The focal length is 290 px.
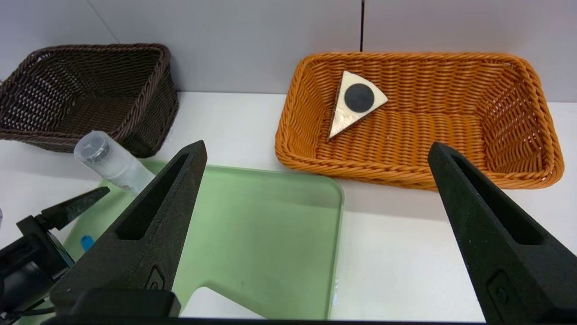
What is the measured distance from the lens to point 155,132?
472mm

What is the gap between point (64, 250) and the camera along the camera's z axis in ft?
1.069

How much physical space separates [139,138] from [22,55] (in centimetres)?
37.9

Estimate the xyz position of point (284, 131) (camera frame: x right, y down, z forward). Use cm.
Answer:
(-0.8, -4.1, 36.2)

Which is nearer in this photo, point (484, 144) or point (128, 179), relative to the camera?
point (128, 179)

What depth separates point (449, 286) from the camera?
0.319 m

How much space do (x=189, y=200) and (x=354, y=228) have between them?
0.991ft

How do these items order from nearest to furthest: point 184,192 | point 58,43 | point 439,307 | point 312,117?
point 184,192
point 439,307
point 312,117
point 58,43

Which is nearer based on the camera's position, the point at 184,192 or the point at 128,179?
the point at 184,192

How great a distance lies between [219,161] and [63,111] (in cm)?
36.1

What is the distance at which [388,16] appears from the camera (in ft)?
1.208

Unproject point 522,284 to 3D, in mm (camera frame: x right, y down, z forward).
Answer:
(53, 27, 67)

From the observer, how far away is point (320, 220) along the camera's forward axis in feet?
1.252

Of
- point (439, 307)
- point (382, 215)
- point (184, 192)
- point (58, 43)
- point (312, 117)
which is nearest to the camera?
point (184, 192)

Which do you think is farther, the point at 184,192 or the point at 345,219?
the point at 345,219

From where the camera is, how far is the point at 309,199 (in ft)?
1.312

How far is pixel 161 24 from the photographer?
44.4 centimetres

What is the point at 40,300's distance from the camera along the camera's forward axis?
0.303 meters

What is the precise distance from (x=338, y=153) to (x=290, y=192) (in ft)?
0.289

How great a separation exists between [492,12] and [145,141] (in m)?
0.495

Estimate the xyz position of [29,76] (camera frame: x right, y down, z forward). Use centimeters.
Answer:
(-47.2, -15.9, 52.5)

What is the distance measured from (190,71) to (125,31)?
115 mm

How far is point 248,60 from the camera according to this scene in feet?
1.553
